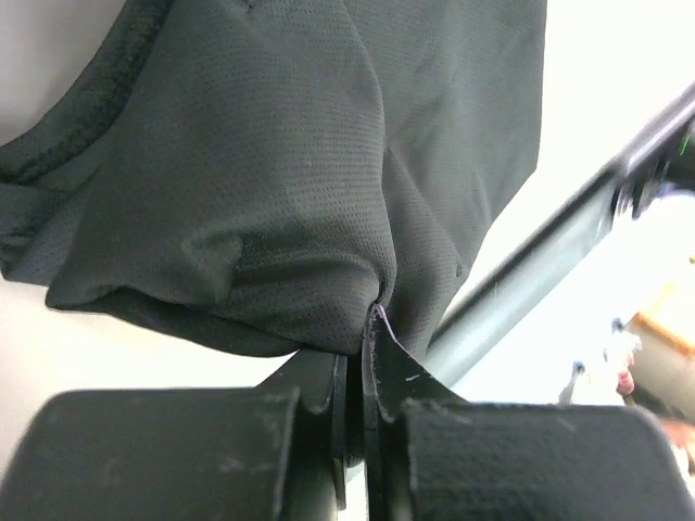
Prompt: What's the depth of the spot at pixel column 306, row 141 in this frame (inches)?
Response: 4.6 in.

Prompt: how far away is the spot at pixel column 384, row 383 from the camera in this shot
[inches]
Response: 3.2 in.

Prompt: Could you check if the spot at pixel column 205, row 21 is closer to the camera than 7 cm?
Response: No.

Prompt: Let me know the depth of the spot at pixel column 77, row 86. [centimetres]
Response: 12.0 cm.

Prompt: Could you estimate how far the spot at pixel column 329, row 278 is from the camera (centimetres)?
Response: 11.6 cm.

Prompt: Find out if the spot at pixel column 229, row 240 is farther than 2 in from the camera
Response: Yes.

